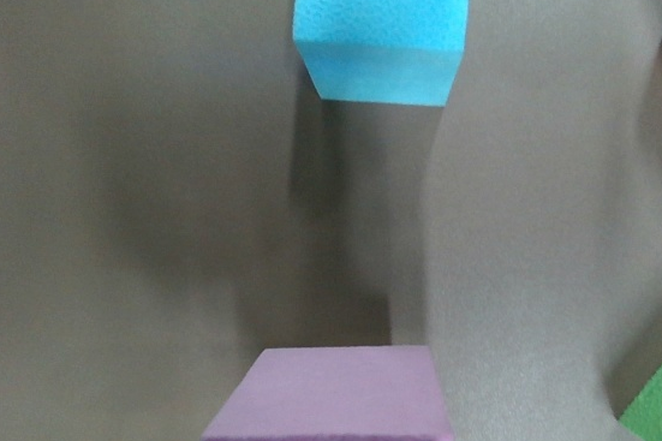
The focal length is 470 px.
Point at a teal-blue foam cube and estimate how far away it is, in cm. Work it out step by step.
Location: (370, 49)
Endpoints: (299, 51), (463, 51)
Size in pixels = 463 - 299 = 164 px
Real size ≈ 5.8 cm
Distance = focal length · real size / size in pixels = 470 · 5.8 / 164 = 16.6 cm
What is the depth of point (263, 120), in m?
0.215
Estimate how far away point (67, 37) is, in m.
0.221
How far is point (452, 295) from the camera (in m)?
0.219
